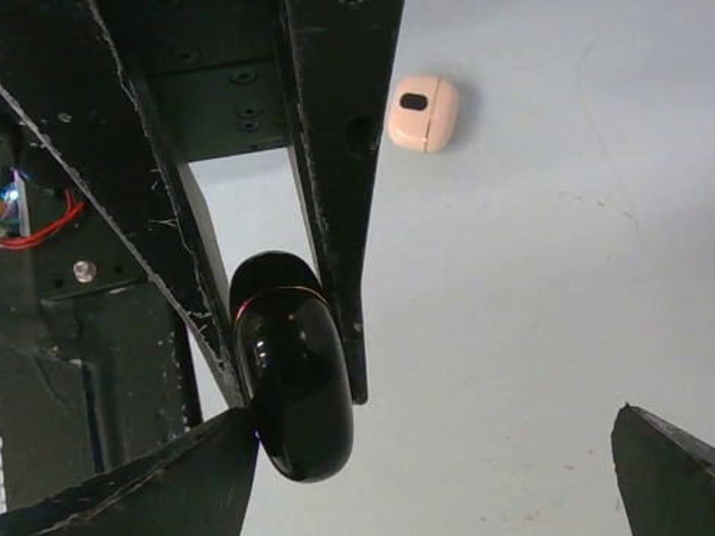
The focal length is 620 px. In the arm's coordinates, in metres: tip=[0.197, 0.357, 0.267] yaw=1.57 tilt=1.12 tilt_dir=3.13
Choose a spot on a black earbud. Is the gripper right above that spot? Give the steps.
Black earbud: pixel (289, 346)
Going straight down, the gripper lands at: (429, 469)
Gap right in the picture ≈ -0.031 m
Gap up in the picture ≈ 0.013 m
Picture right, in the arm's axes = (cos(yaw), sin(yaw)) = (cos(1.57), sin(1.57)) = (0.001, 1.000)
Picture up, in the arm's axes = (-sin(yaw), cos(yaw)) = (-1.000, 0.001)
Move = gap right × picture right + gap up × picture up = -0.031 × (0.001, 1.000) + 0.013 × (-1.000, 0.001) = (-0.013, -0.031) m
New position = tip + move = (0.197, 0.357) + (-0.013, -0.031) = (0.184, 0.326) m
Length of the move = √((-0.013)² + (-0.031)²) = 0.034 m
Lined up (within 0.02 m)? 0.034 ≥ 0.02, so no
